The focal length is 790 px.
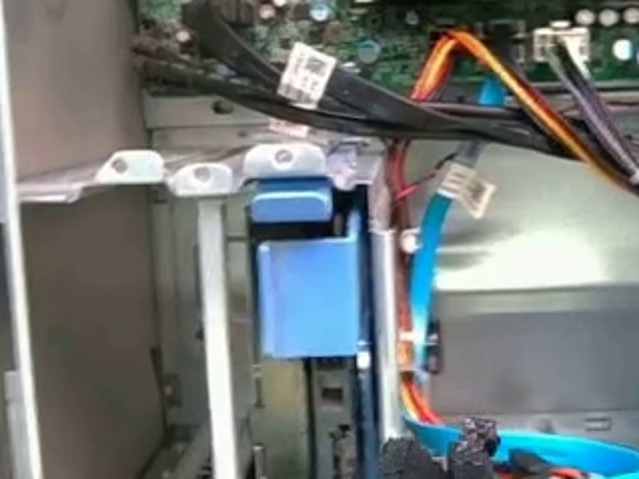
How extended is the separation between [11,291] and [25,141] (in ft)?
0.206

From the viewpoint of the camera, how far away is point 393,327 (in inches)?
7.45

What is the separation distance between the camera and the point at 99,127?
274 mm

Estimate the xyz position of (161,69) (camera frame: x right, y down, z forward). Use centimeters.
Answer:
(-5.3, -5.7, 26.6)

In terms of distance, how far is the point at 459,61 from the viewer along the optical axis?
29.5 cm

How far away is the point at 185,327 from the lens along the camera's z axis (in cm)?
34.5

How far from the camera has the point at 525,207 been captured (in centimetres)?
32.5

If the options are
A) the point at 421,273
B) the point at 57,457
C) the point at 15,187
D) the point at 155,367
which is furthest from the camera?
the point at 155,367

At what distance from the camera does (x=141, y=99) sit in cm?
31.9

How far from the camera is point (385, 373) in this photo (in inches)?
7.52

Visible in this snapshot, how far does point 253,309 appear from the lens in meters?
0.184

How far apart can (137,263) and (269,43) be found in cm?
10.1

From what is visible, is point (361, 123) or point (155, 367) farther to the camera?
point (155, 367)

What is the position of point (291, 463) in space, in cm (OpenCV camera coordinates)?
(-0.6, 5.2, 19.2)

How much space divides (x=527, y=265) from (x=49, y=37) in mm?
204

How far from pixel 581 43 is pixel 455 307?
123 mm

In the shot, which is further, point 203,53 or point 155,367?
point 155,367

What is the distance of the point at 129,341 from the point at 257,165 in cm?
15.5

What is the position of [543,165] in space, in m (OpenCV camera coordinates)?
(0.093, -0.031, 0.321)

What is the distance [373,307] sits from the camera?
7.42 inches

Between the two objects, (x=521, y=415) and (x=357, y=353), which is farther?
(x=521, y=415)

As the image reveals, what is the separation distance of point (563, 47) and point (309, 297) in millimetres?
147

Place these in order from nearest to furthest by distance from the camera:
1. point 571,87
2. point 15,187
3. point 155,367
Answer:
point 15,187 → point 571,87 → point 155,367
